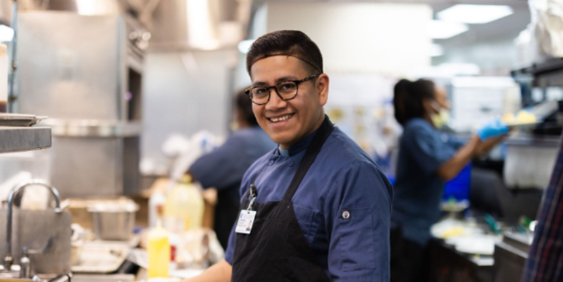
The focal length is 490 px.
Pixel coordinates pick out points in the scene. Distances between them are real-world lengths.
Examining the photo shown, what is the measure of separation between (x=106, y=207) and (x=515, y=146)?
2.76m

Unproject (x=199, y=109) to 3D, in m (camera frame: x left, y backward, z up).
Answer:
(0.96, -5.73, 0.37)

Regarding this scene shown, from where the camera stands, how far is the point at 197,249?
2.43 metres

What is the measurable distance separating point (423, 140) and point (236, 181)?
126cm

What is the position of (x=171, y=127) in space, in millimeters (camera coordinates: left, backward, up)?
(1278, -5699, 156)

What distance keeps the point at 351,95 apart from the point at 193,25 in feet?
5.37

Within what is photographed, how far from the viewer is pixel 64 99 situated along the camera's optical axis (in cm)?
275

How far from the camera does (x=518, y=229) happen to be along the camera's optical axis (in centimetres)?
316

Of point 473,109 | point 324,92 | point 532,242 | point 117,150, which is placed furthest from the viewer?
point 473,109

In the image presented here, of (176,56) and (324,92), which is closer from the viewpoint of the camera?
(324,92)

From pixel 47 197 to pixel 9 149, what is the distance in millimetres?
1212

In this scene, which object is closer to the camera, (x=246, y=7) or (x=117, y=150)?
(x=117, y=150)

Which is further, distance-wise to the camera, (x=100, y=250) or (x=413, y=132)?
(x=413, y=132)

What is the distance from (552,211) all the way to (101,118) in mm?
2463

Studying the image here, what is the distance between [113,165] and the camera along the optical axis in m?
2.93

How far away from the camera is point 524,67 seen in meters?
2.87

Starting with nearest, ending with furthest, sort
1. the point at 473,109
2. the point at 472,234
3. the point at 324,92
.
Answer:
the point at 324,92, the point at 472,234, the point at 473,109

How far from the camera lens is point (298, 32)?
1393 mm

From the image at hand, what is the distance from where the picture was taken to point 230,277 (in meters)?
1.59

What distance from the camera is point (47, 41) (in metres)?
2.66

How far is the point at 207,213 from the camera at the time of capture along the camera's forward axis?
4188mm

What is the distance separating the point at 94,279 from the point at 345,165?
50.7 inches

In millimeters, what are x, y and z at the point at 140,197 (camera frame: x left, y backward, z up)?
(1127, -3934, -447)
